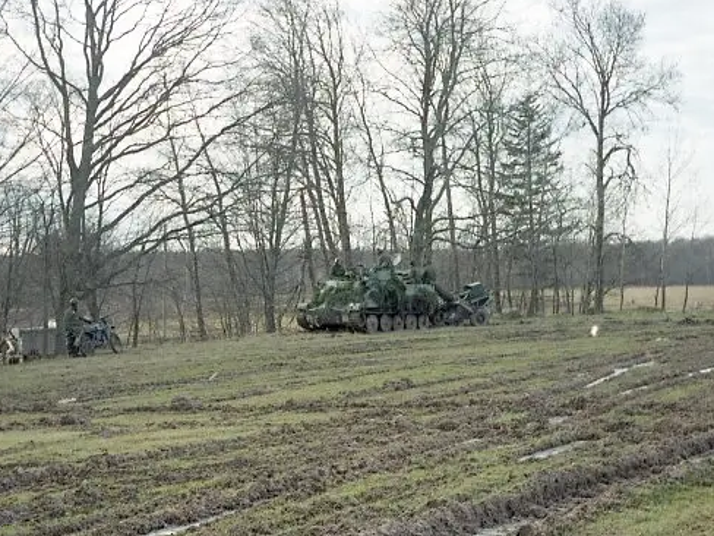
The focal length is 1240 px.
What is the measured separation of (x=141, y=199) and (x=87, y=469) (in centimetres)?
2421

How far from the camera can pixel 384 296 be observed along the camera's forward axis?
34.3 meters

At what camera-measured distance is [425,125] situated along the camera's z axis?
44.6 meters

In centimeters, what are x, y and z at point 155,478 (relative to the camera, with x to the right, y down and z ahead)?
(-183, 191, 1123)

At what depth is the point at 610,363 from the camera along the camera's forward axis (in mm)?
20820

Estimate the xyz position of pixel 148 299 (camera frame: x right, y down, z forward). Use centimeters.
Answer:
(-832, 125, 4940)

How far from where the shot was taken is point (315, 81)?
1779 inches

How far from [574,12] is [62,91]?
71.5 ft

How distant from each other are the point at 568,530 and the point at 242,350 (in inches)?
765

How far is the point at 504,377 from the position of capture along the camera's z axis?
19716 mm

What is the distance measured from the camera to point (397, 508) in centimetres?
951

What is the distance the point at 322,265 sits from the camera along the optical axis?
52.8m

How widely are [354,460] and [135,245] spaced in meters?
24.8

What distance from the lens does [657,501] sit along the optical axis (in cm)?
972

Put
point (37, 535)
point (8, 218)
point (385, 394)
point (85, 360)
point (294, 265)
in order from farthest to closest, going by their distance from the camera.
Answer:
1. point (294, 265)
2. point (8, 218)
3. point (85, 360)
4. point (385, 394)
5. point (37, 535)

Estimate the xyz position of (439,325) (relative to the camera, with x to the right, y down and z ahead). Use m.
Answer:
(2.41, 1.69, 36.49)

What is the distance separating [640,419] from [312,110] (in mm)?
30129

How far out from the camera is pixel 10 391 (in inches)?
809

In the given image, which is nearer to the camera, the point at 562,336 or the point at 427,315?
the point at 562,336

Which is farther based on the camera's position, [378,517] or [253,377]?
[253,377]

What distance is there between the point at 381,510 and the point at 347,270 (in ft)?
94.1

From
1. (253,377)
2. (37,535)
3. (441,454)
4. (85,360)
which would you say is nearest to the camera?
(37,535)

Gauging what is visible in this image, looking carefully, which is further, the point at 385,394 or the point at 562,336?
the point at 562,336
